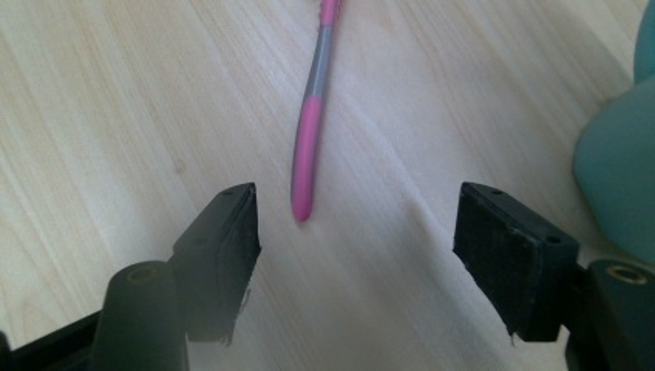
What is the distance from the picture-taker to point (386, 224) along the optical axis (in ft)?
0.447

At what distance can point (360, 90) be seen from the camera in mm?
144

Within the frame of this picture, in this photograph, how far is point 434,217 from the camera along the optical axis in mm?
136

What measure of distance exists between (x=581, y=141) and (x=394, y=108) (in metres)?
0.075

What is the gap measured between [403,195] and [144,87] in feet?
0.401

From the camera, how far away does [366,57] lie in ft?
0.478

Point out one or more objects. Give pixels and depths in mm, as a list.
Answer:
- toothbrush (308,146): 135 mm

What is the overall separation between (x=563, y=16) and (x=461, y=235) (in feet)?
0.388

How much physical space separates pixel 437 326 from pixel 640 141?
0.302 feet

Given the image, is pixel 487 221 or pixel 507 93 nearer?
pixel 487 221

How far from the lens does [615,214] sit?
12.0 cm

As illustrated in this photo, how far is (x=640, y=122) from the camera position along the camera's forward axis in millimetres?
107

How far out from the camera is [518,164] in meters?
0.137

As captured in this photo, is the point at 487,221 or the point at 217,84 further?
the point at 217,84

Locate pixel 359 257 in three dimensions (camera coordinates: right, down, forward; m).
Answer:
(0.013, 0.029, 0.135)

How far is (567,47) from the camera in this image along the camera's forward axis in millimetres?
143

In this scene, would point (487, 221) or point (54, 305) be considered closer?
point (487, 221)

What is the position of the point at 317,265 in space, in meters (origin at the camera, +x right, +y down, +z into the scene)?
(-0.004, 0.032, 0.135)
